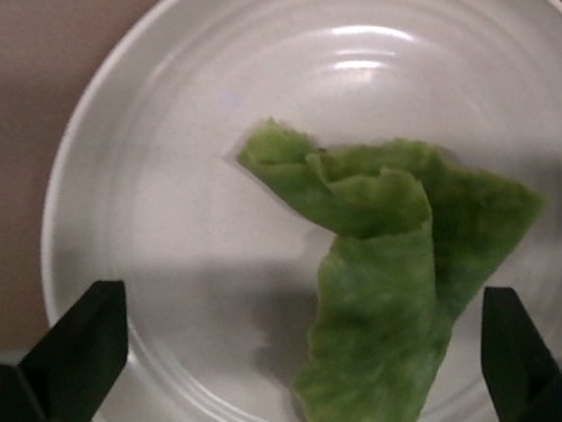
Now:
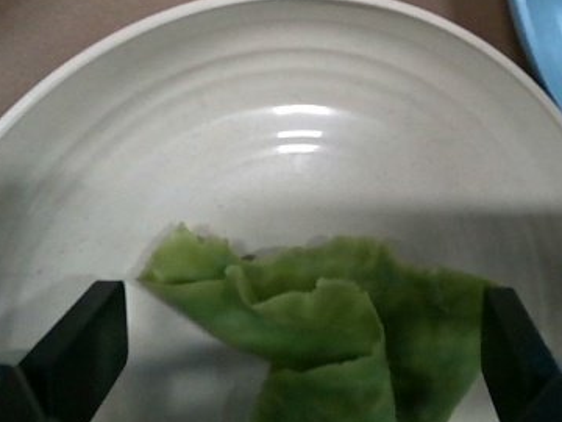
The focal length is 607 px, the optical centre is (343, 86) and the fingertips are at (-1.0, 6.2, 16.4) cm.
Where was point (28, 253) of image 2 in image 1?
[150, 133]
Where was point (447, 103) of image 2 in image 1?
[499, 34]
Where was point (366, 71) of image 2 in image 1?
[431, 1]
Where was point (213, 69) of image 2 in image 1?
out of view
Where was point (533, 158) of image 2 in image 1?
out of view
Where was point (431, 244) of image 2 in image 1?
[475, 152]
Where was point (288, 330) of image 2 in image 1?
[353, 208]
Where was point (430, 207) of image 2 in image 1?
[476, 121]
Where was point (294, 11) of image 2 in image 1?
out of view
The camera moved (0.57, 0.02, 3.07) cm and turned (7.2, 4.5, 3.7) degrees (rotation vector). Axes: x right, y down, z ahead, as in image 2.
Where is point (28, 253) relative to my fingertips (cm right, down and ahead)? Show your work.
Same point in image 1: (150, 133)
Lens distortion: small
Without the rotation = (150, 133) rotated by (-7.2, -4.5, -3.7) degrees = (98, 228)
Parallax in x = 98 - 28 = 70 px
Pixels from centre = 98 - 343 = -245 px
Depth = (focal length × move right - pixels from centre × move ahead) / parallax = (607 × 0.57 - (-245) × 3.07) / 70 = (345.99 - (-752.15)) / 70 = 1098.14 / 70 = 15.7 cm
Right of the camera = (x - centre x) × depth / focal length = (28 - 343) × 15.7 / 607 = -8.1 cm
Down from the camera = (y - centre y) × depth / focal length = (253 - 86) × 15.7 / 607 = 4.3 cm
From the fingertips = (right, down, depth) - fingertips = (-8.1, 4.3, 15.7) - (-1.0, 6.2, 16.4) = (-7.1, -1.9, -0.7) cm
If I closed now, would that point be between the fingertips? no
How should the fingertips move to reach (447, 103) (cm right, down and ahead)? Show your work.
Same point in image 1: (499, 34)
Lens distortion: small
Without the rotation = (499, 34) rotated by (-7.2, -4.5, -3.7) degrees = (447, 102)
Parallax in y = 102 - 103 = -1 px, too small to triangulate
Depth ≈ 18.5 cm
Right of the camera = (x - centre x) × depth / focal length = (447 - 343) × 18.5 / 607 = 3.2 cm
Down from the camera = (y - centre y) × depth / focal length = (103 - 86) × 18.5 / 607 = 0.5 cm
From the fingertips = (right, down, depth) - fingertips = (3.2, 0.5, 18.5) - (-1.0, 6.2, 16.4) = (4.2, -5.7, 2.1) cm
If I closed now, would that point be between the fingertips? no
